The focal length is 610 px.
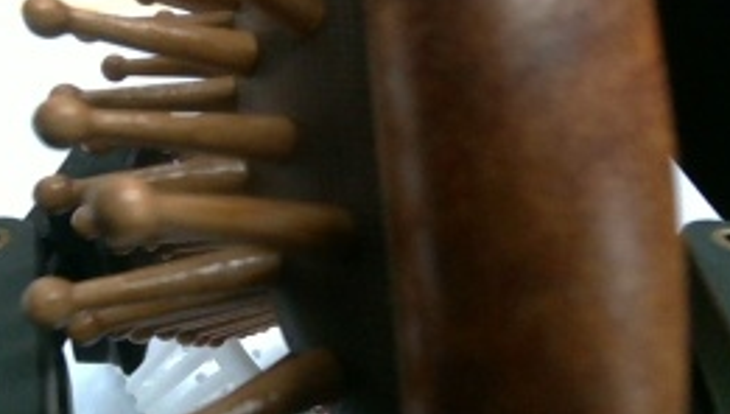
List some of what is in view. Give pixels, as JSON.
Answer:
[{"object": "ball-tipped pins", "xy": [172, 121]}]

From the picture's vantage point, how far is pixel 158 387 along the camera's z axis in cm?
17.4

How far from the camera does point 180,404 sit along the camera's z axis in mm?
170

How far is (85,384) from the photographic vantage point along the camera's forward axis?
0.589ft

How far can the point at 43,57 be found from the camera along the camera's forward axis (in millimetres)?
232
